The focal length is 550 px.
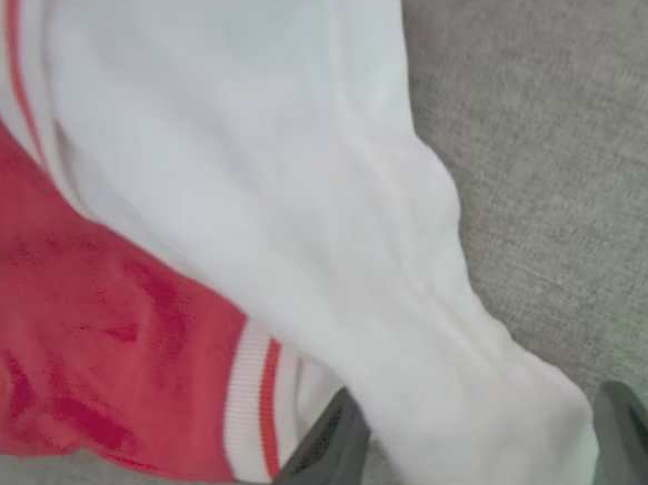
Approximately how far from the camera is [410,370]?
94mm

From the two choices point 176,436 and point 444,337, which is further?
point 176,436

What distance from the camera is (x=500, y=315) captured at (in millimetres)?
115

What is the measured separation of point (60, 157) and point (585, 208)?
0.320 feet

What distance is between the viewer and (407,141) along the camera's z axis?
113 mm

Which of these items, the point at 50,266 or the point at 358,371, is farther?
the point at 50,266

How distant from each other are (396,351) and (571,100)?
0.071 meters

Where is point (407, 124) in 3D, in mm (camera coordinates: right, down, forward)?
(17, -24, 116)

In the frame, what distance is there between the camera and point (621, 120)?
0.113 m

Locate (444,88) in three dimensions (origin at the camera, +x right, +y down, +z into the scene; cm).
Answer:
(2.8, -3.6, 13.1)

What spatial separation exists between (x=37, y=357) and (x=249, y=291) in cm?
7.3

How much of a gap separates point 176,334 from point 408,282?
0.056m

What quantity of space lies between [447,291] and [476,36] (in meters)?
0.065

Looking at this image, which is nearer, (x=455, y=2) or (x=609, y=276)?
(x=609, y=276)

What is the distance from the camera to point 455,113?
5.06 inches

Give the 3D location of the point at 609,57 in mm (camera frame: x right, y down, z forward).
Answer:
(63, -43, 118)

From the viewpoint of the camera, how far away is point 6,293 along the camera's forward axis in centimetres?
14.6

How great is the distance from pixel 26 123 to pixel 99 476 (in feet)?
0.310

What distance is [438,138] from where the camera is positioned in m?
0.129

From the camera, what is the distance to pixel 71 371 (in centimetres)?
14.1

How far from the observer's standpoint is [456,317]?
4.01 inches
